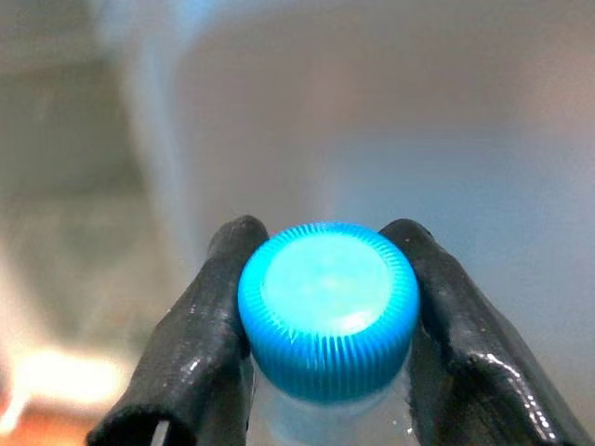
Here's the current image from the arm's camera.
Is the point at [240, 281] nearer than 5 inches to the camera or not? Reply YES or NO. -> YES
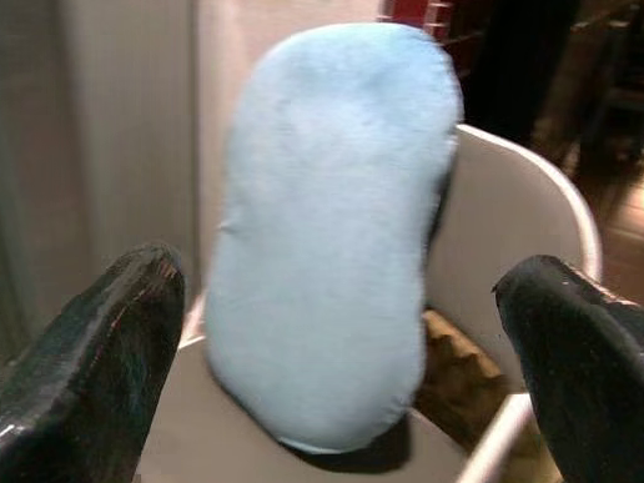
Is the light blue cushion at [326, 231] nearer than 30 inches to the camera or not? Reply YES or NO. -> YES
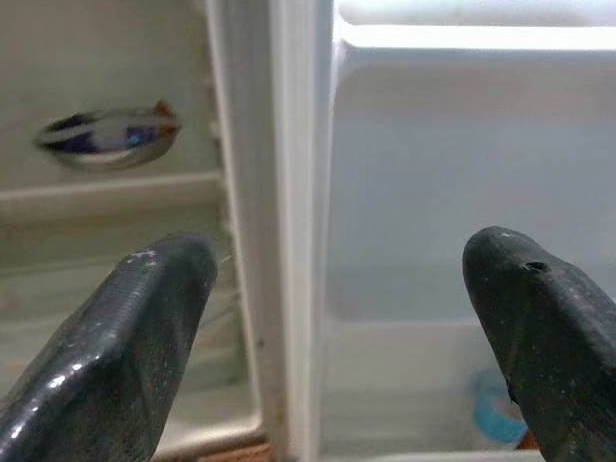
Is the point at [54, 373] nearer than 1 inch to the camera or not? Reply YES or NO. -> NO
